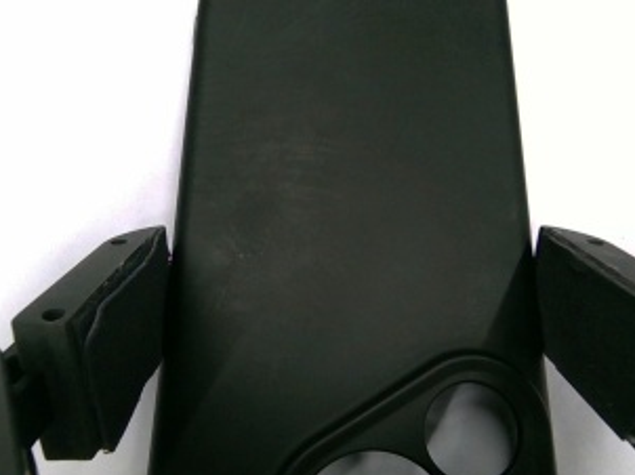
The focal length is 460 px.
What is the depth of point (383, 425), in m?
0.08
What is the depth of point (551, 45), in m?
0.12
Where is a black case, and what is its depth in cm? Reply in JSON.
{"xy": [354, 288], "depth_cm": 8.7}
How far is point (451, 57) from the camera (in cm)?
10.0
